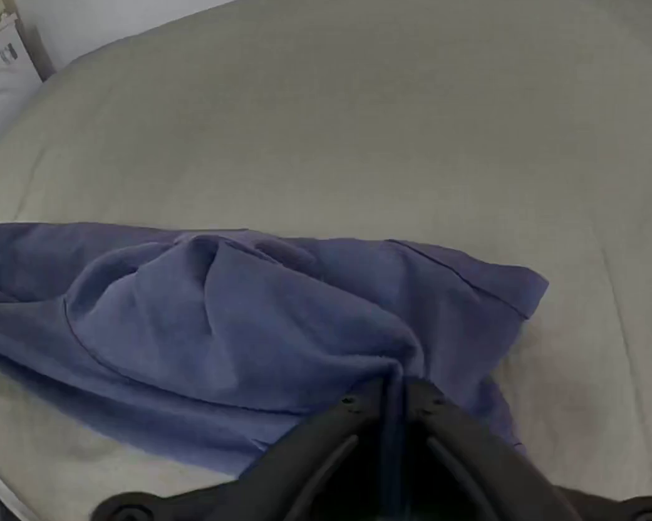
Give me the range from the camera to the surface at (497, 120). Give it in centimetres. Roughly 24.7 centimetres.
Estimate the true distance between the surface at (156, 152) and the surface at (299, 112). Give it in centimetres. ~16.1 centimetres
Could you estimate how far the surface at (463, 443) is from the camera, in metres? Roughly 0.070 metres from the viewpoint.
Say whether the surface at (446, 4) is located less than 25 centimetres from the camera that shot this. no
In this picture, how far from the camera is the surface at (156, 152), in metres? Maybe 0.345 metres.
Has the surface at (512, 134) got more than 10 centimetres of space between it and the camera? yes
